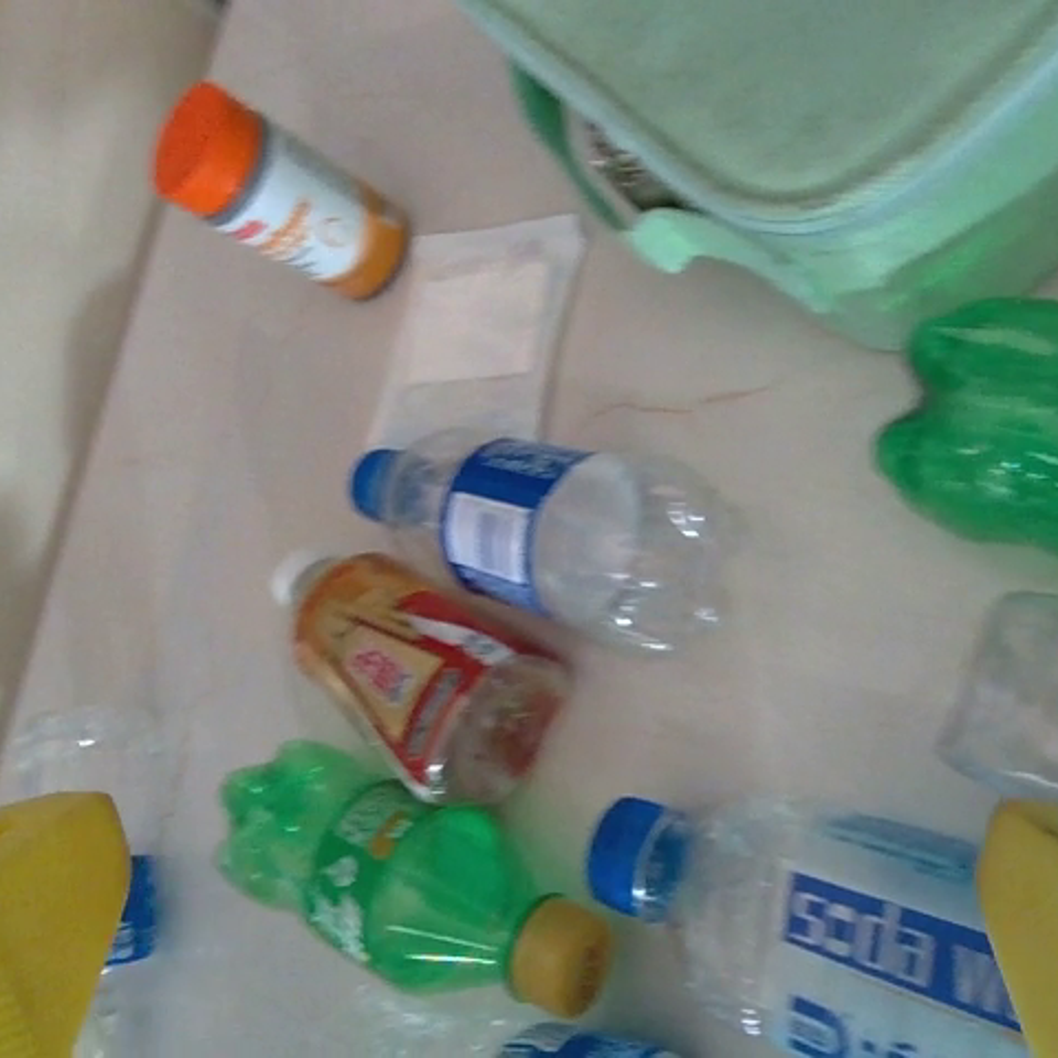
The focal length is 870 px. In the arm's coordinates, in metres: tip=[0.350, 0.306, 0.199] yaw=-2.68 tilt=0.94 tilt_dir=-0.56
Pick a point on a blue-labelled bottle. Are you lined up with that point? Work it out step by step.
Blue-labelled bottle: at (554, 530)
Spot straight below the gripper: (937, 812)
Error right in the picture ≈ -0.087 m
Error up in the picture ≈ 0.081 m
Picture right, in the arm's axes = (cos(yaw), sin(yaw)) = (cos(-2.68), sin(-2.68)) = (-0.895, -0.445)
Picture up, in the arm's axes = (-sin(yaw), cos(yaw)) = (0.445, -0.895)
Move = error right × picture right + error up × picture up = -0.087 × (-0.895, -0.445) + 0.081 × (0.445, -0.895) = (0.114, -0.034) m
Target = tip + move = (0.350, 0.306) + (0.114, -0.034) = (0.464, 0.272) m
Distance to move = √(0.114² + (-0.034)²) = 0.119 m
Lined up (within 0.02 m)? 0.119 ≥ 0.02, so no
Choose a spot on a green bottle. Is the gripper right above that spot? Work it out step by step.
Green bottle: at (380, 882)
Spot straight below the gripper: (937, 812)
Error right in the picture ≈ -0.153 m
Error up in the picture ≈ -0.022 m
Picture right, in the arm's axes = (cos(yaw), sin(yaw)) = (cos(-2.68), sin(-2.68)) = (-0.895, -0.445)
Picture up, in the arm's axes = (-sin(yaw), cos(yaw)) = (0.445, -0.895)
Move = error right × picture right + error up × picture up = -0.153 × (-0.895, -0.445) + (-0.022) × (0.445, -0.895) = (0.127, 0.088) m
Target = tip + move = (0.350, 0.306) + (0.127, 0.088) = (0.477, 0.394) m
Distance to move = √(0.127² + 0.088²) = 0.155 m
Lined up (within 0.02 m)? 0.155 ≥ 0.02, so no
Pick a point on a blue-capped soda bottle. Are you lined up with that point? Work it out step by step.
Blue-capped soda bottle: at (832, 926)
Spot straight below the gripper: (937, 812)
Error right in the picture ≈ -0.013 m
Error up in the picture ≈ -0.024 m
Picture right, in the arm's axes = (cos(yaw), sin(yaw)) = (cos(-2.68), sin(-2.68)) = (-0.895, -0.445)
Picture up, in the arm's axes = (-sin(yaw), cos(yaw)) = (0.445, -0.895)
Move = error right × picture right + error up × picture up = -0.013 × (-0.895, -0.445) + (-0.024) × (0.445, -0.895) = (0.001, 0.027) m
Target = tip + move = (0.350, 0.306) + (0.001, 0.027) = (0.351, 0.333) m
Distance to move = √(0.001² + 0.027²) = 0.027 m
Lined up (within 0.02 m)? 0.027 ≥ 0.02, so no
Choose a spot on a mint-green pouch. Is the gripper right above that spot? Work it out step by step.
Mint-green pouch: at (878, 155)
Spot straight below the gripper: (937, 812)
Error right in the picture ≈ 0.024 m (as if seen from straight overhead; perspective puts the point's pixel left of the landing spot)
Error up in the picture ≈ 0.139 m
Picture right, in the arm's axes = (cos(yaw), sin(yaw)) = (cos(-2.68), sin(-2.68)) = (-0.895, -0.445)
Picture up, in the arm's axes = (-sin(yaw), cos(yaw)) = (0.445, -0.895)
Move = error right × picture right + error up × picture up = 0.024 × (-0.895, -0.445) + 0.139 × (0.445, -0.895) = (0.040, -0.135) m
Target = tip + move = (0.350, 0.306) + (0.040, -0.135) = (0.390, 0.171) m
Distance to move = √(0.040² + (-0.135)²) = 0.141 m
Lined up (within 0.02 m)? 0.141 ≥ 0.02, so no
